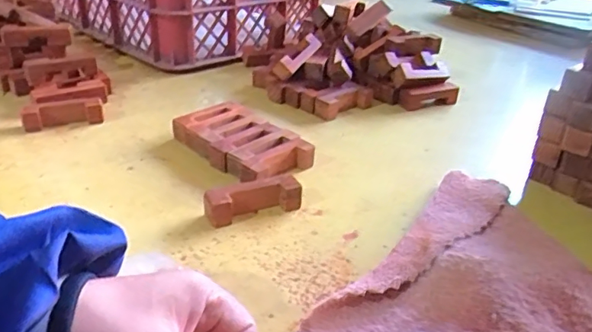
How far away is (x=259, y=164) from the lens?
17.70 inches

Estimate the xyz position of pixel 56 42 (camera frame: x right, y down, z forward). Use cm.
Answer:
(-29.5, -15.3, 63.7)

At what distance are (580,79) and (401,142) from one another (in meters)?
0.182

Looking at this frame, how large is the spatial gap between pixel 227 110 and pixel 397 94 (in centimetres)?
21.6

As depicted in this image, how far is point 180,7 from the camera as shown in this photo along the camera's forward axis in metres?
0.679

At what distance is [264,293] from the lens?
34.4 centimetres

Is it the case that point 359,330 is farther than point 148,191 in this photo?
No

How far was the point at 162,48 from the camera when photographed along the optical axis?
68.7 centimetres

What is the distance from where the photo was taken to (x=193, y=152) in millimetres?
506

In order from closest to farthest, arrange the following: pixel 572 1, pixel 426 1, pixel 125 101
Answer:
pixel 125 101 → pixel 572 1 → pixel 426 1

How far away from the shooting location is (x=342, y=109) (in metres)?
0.608

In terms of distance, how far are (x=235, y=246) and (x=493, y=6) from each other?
2.669 feet

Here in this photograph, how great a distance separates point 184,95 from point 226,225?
280 millimetres

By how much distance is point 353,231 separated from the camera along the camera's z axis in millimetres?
405

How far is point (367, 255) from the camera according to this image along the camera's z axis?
383mm

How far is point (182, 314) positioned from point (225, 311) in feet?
0.082

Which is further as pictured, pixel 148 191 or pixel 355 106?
pixel 355 106

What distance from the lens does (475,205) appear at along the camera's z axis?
0.420m

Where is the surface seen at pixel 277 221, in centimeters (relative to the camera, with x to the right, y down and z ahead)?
(-1.5, 4.5, 41.5)

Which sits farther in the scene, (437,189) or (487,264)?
(437,189)

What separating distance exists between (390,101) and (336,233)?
11.27 inches

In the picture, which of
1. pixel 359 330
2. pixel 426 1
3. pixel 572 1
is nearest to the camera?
pixel 359 330

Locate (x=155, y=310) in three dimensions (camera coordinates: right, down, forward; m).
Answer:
(-0.064, 0.065, 0.234)
